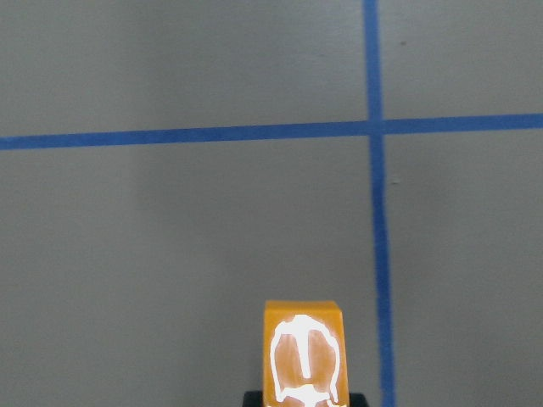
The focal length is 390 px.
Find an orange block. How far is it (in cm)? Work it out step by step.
Location: (304, 338)
Opposite edges: (263, 354), (344, 354)
Span in pixels = 344 - 263 = 81 px
Real span ~ 3.1 cm
Depth = focal length * real span / span in pixels = 390 * 3.1 / 81 = 14.9 cm
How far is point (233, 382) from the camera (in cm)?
27.0
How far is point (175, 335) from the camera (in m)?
0.274
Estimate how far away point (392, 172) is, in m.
0.268
